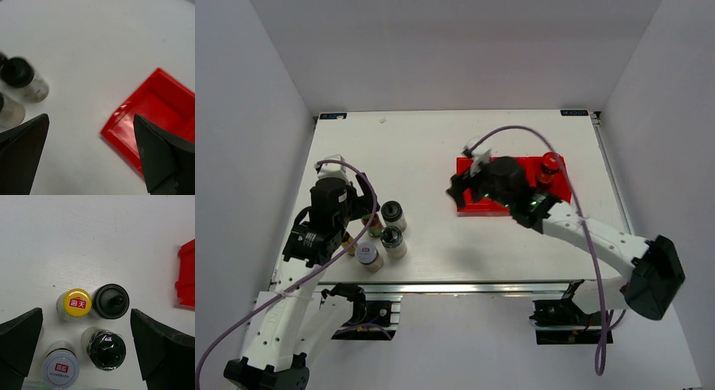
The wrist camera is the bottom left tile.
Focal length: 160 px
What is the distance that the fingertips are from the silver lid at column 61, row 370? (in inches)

6.1 inches

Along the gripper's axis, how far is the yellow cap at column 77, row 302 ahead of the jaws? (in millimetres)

24 millimetres

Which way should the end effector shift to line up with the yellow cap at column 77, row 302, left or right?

Left

